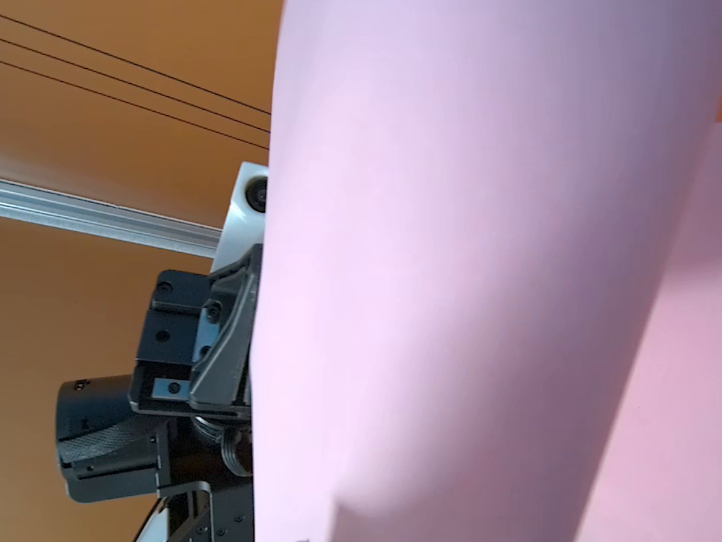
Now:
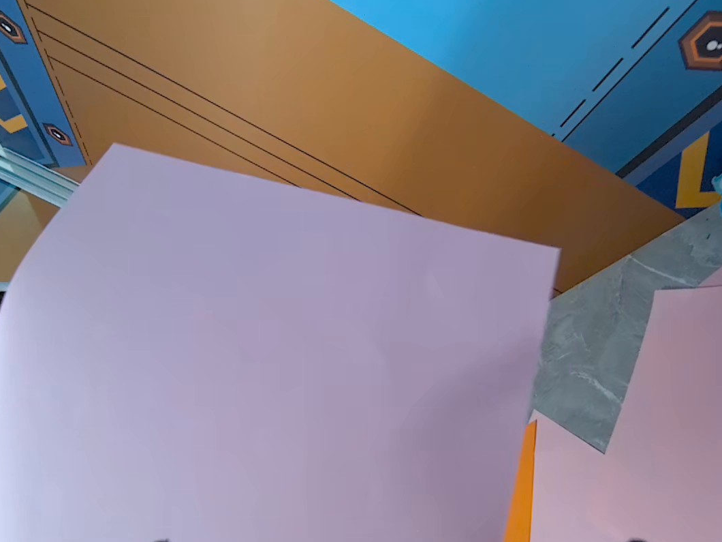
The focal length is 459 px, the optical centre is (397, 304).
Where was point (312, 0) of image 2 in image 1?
out of view
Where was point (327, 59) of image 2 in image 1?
out of view
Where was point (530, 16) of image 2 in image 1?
out of view
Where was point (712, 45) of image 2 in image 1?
out of view
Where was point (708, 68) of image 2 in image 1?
out of view
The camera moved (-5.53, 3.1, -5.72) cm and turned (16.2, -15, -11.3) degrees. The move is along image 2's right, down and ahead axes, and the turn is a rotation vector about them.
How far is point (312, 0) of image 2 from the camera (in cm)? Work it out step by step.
Same point in image 1: out of view, so can't triangulate
Depth by eye: about 42.0 cm
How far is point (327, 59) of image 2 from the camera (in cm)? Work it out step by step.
Same point in image 1: out of view, so can't triangulate
Depth by eye: about 46.9 cm
